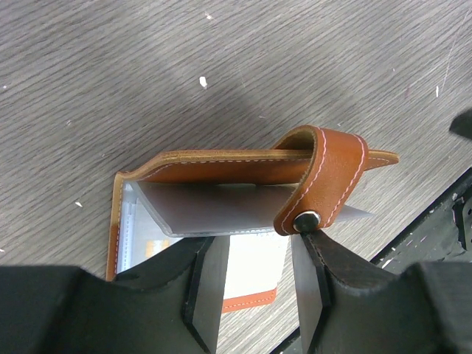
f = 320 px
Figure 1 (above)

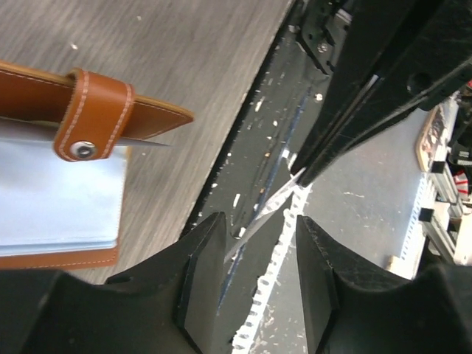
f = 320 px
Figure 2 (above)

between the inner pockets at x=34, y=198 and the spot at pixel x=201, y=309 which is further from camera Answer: inner pockets at x=34, y=198
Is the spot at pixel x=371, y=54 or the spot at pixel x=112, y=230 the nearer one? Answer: spot at pixel x=371, y=54
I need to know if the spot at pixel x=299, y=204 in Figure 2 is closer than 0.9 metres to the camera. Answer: Yes
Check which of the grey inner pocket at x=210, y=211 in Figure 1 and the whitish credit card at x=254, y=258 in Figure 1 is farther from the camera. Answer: whitish credit card
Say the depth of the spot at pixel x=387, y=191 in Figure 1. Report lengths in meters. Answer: 0.239
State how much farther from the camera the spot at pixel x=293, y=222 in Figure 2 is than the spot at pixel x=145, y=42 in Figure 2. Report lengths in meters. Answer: 0.122
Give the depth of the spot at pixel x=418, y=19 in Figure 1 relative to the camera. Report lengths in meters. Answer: 0.203
